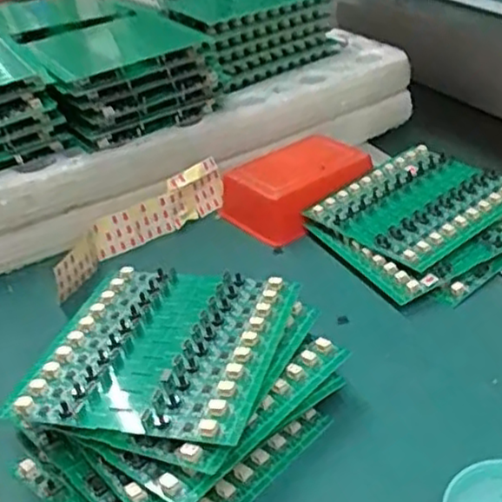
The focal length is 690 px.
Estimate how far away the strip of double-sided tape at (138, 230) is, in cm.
58.6
